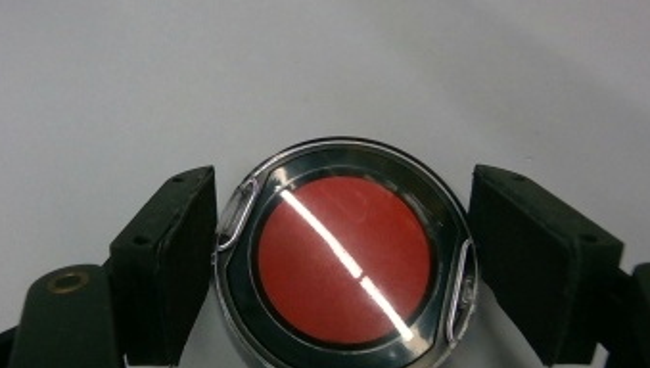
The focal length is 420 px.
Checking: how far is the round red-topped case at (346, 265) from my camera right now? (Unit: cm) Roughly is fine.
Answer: Around 8 cm
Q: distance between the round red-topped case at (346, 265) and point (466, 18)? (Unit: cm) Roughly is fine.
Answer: Around 10 cm
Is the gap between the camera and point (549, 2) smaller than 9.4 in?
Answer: Yes
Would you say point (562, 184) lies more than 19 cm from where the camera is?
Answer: No
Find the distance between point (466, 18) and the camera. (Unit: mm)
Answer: Around 139 mm
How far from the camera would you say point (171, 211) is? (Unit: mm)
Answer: Around 71 mm
